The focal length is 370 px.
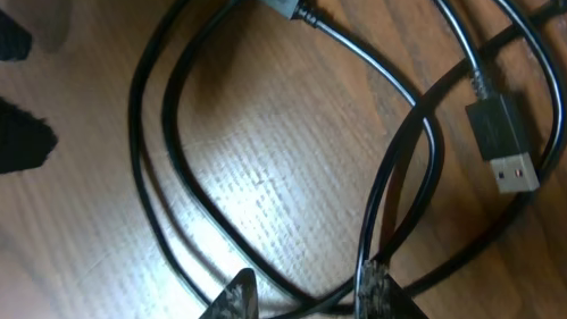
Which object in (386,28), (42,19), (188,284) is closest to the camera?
(386,28)

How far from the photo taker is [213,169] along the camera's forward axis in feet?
0.541

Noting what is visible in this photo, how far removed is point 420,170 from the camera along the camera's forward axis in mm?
138

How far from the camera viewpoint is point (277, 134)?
155mm

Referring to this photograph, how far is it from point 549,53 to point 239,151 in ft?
0.393

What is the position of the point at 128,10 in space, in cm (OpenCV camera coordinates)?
(-7.2, -7.0, 17.8)

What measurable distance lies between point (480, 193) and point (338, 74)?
70 mm

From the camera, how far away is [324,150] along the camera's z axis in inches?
5.88

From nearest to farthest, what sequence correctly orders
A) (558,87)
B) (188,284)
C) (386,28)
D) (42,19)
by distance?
(558,87) < (386,28) < (188,284) < (42,19)

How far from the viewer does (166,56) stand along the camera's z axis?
17.2 cm

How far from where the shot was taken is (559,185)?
124 mm

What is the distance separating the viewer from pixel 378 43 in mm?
143

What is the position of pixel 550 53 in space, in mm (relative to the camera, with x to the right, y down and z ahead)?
(89, -35, 119)

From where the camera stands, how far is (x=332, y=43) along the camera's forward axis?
14.9 centimetres

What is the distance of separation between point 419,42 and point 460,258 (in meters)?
0.082

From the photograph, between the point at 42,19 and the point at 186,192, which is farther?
the point at 42,19

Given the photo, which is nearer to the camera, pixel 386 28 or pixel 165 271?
pixel 386 28

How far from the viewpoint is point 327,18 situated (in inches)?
5.86

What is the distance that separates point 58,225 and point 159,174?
0.067 metres

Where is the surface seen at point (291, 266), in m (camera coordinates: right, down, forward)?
(0.003, 0.045, 0.154)

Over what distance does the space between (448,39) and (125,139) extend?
0.147 m

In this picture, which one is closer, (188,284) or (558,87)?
(558,87)

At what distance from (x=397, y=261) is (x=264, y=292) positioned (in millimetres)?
58
